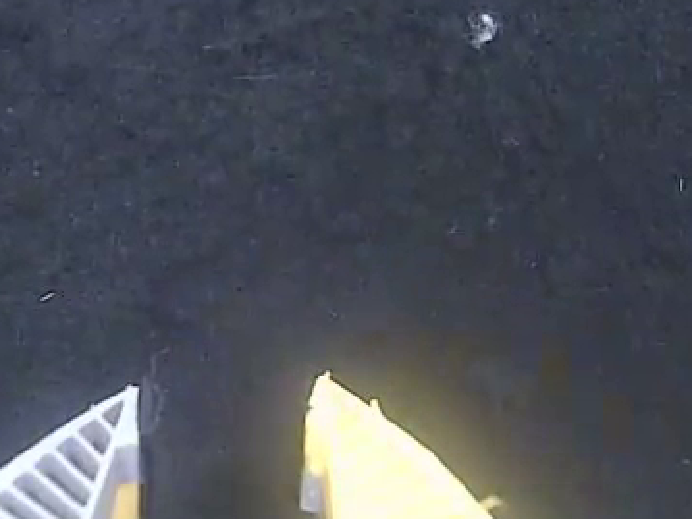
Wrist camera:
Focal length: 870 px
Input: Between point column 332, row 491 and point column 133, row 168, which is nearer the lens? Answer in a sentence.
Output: In this photo, of point column 133, row 168 and point column 332, row 491, the one closer to the camera is point column 332, row 491.
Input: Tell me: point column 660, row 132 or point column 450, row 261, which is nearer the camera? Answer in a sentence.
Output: Of point column 660, row 132 and point column 450, row 261, nearest the camera position is point column 450, row 261.
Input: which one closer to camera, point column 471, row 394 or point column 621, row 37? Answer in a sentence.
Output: In the comparison between point column 471, row 394 and point column 621, row 37, the closer to the camera is point column 471, row 394.
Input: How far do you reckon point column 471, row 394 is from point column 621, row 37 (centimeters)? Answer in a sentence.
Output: distance from point column 471, row 394 to point column 621, row 37 is roughly 11.2 cm
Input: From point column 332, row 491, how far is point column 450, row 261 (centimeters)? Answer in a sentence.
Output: The vector from point column 332, row 491 to point column 450, row 261 has a length of 10.8 cm.
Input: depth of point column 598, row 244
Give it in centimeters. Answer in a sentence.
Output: From the viewpoint of this photo, point column 598, row 244 is 23.2 cm away.
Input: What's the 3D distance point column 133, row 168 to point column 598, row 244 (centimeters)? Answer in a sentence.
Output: distance from point column 133, row 168 to point column 598, row 244 is roughly 11.9 cm
